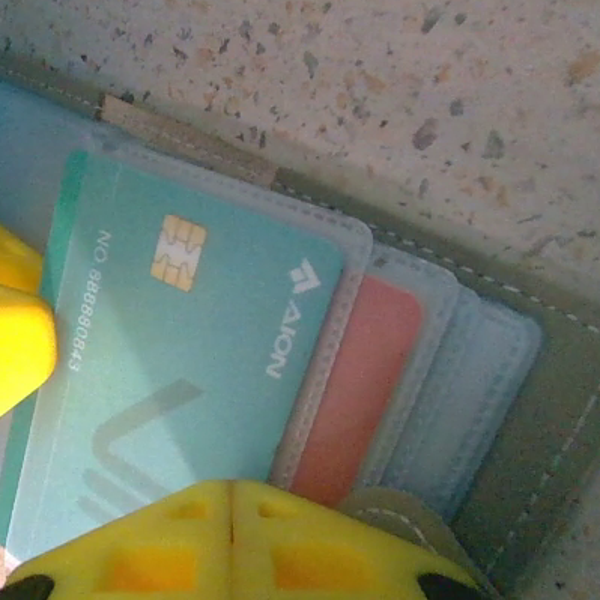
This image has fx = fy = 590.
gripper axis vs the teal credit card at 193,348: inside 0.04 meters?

Yep.

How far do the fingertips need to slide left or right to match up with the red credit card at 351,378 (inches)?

Right 0.6 inches.

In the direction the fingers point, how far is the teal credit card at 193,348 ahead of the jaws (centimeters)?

1.2 centimeters.

